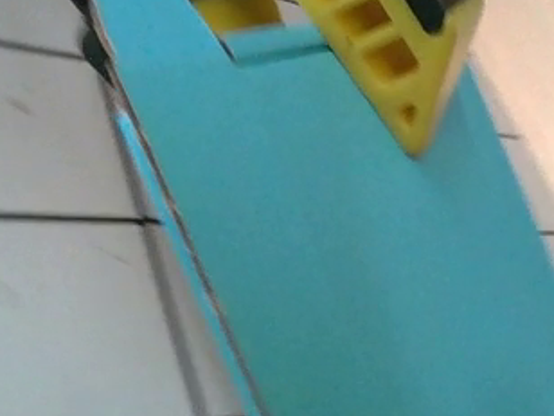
**Question:** How far back from the lens is the box @ (400, 339), in mm? No need to be exact.
**Answer:** Somewhere near 139 mm.

**Question:** Give me the depth of the spot at pixel (436, 301). Give it in mm. No need to be exact.
**Answer:** It's roughly 153 mm from the lens.

**Question:** Compare the spot at pixel (58, 191) with the spot at pixel (232, 343): which one is closer to the camera?
**Answer:** The spot at pixel (232, 343) is nearer.

**Question:** What is the true 3D distance from the spot at pixel (58, 191) to the box @ (400, 339), in mm? No need to be exact.
**Answer:** Estimated: 216 mm.

**Question:** depth from camera for the spot at pixel (450, 303)
Give it in mm. No need to be exact.
**Answer:** Around 157 mm.

**Question:** Quick one: the spot at pixel (330, 308) nearer the lens than the spot at pixel (344, 80)?
**Answer:** yes

**Question:** At what distance from the camera does the spot at pixel (391, 245) appear, in mm? No need to be exact.
**Answer:** 148 mm from the camera.

**Question:** What is the direct line distance between the spot at pixel (436, 301) and the spot at pixel (344, 80), in mm? No need to be exact.
**Answer:** 52 mm

